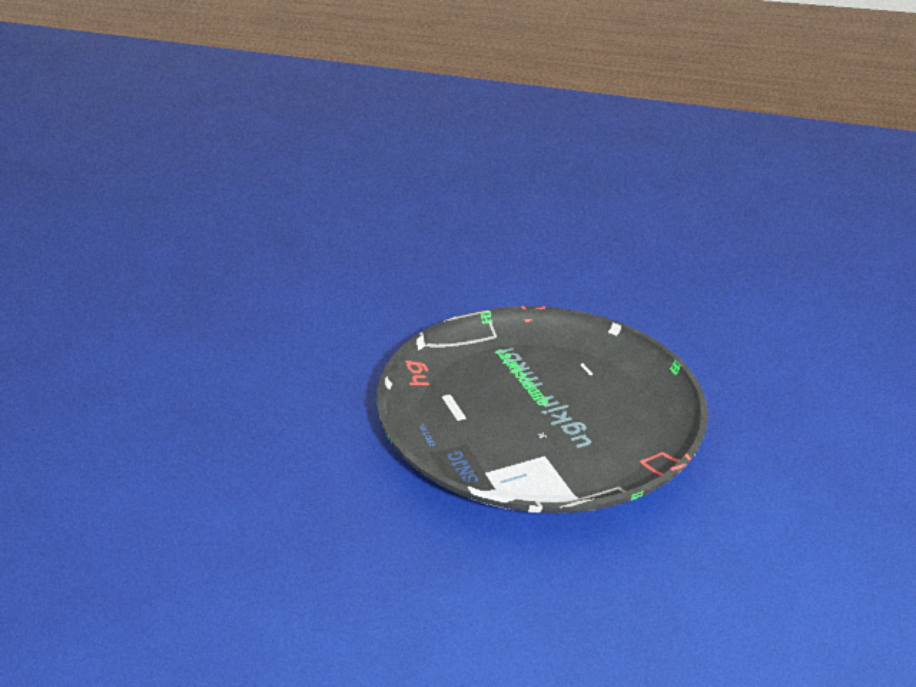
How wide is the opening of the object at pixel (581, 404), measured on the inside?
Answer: 0.17 m.
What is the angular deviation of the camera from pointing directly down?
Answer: 56 degrees.
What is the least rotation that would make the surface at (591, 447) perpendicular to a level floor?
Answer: 90 degrees.
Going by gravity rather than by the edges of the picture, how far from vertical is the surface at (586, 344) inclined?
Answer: 70 degrees.
